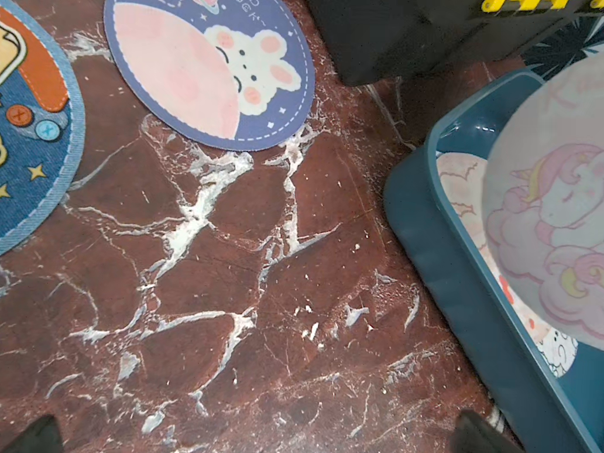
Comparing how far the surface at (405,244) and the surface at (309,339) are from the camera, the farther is the surface at (405,244).
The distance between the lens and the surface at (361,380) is 29.3 centimetres.
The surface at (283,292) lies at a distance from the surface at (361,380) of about 8.2 centimetres.
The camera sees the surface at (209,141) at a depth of 27.5 centimetres.
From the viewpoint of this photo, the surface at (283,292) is 27.8 centimetres away.
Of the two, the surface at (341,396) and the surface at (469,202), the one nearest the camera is the surface at (341,396).
